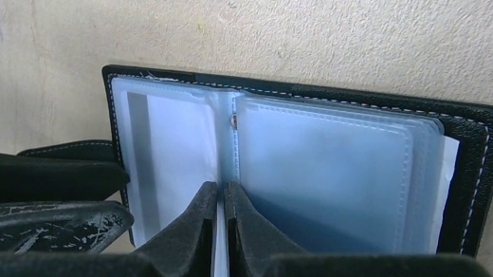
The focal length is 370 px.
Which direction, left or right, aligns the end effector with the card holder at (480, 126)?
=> right
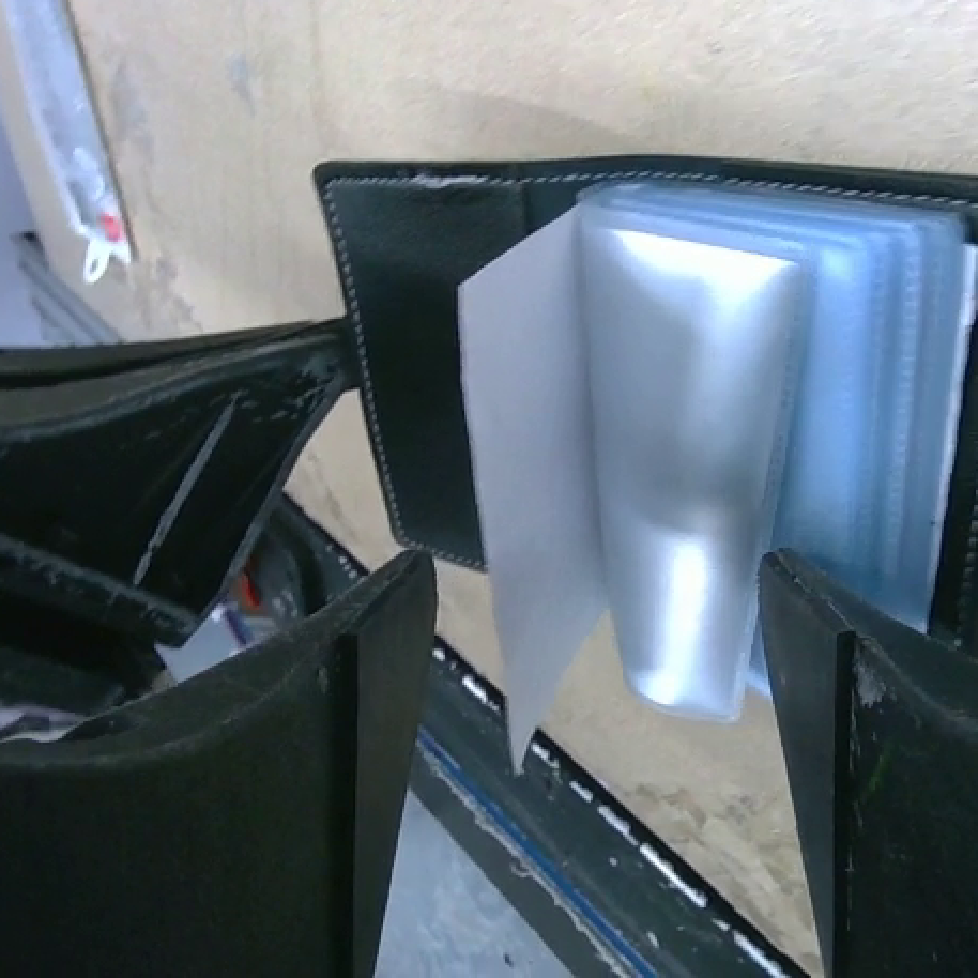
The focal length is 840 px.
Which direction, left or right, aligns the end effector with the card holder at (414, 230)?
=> left
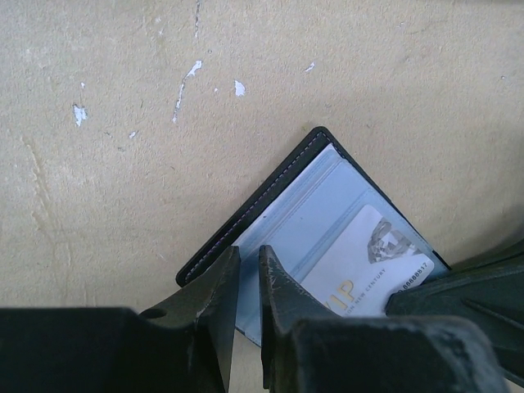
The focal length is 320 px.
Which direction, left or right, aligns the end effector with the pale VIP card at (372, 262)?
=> right
